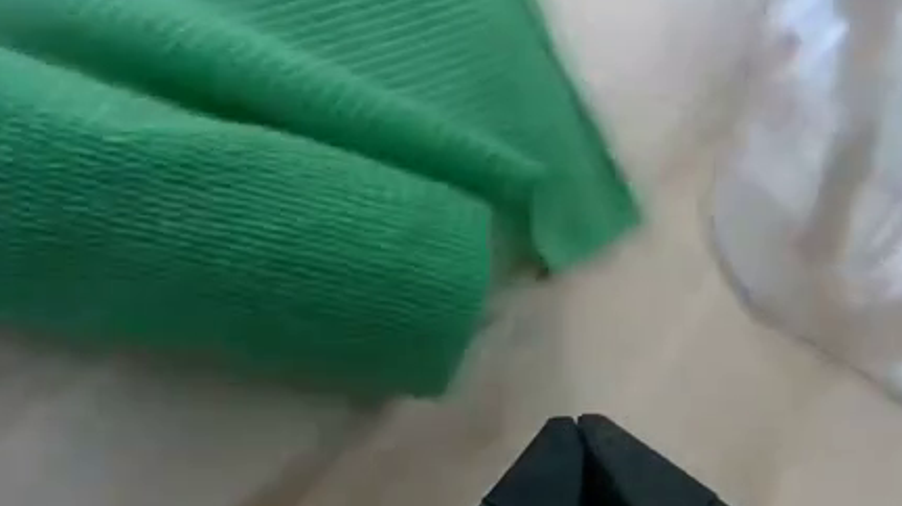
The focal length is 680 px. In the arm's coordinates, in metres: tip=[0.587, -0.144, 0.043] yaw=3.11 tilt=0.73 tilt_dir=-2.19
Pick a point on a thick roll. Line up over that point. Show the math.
Thick roll: at (160, 231)
Going straight down, the gripper lands at: (483, 461)
Error right in the image ~ -0.065 m
Error up in the image ~ 0.034 m
Image right, in the arm's axes = (cos(yaw), sin(yaw)) = (cos(3.11), sin(3.11)) = (-1.000, 0.032)
Image up, in the arm's axes = (-sin(yaw), cos(yaw)) = (-0.032, -1.000)
Move = error right * image right + error up * image up = -0.065 * (-1.000, 0.032) + 0.034 * (-0.032, -1.000) = (0.064, -0.036) m
Goal = tip + move = (0.587, -0.144) + (0.064, -0.036) = (0.651, -0.180) m
Length of the move = sqrt(0.064**2 + (-0.036)**2) = 0.073 m
Lined up to begin with (within 0.02 m)? 0.073 >= 0.02, so no
